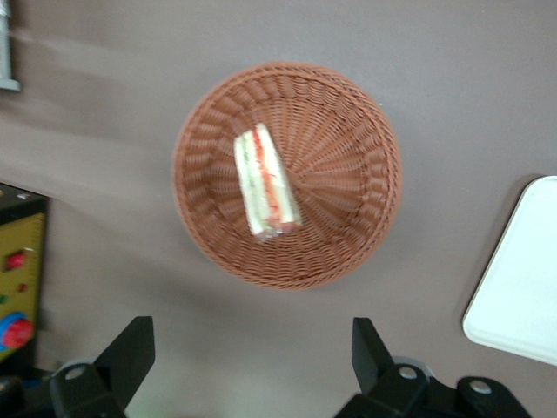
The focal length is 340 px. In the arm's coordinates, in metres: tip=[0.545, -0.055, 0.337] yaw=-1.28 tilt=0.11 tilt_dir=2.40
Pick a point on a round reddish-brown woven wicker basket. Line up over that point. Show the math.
Round reddish-brown woven wicker basket: at (348, 131)
Where the gripper would land: (287, 218)
Offset right in the image ≈ 0.076 m
Offset up in the image ≈ 0.093 m
Image right, in the arm's axes = (cos(yaw), sin(yaw)) = (cos(-1.28), sin(-1.28)) = (0.287, -0.958)
Image up, in the arm's axes = (-sin(yaw), cos(yaw)) = (0.958, 0.287)
Move = offset right × image right + offset up × image up = 0.076 × (0.287, -0.958) + 0.093 × (0.958, 0.287) = (0.111, -0.046) m
Goal = tip + move = (0.545, -0.055) + (0.111, -0.046) = (0.656, -0.101) m
Distance to move = √(0.111² + (-0.046)²) = 0.120 m
Lined up before the move (within 0.02 m)? 0.120 ≥ 0.02, so no
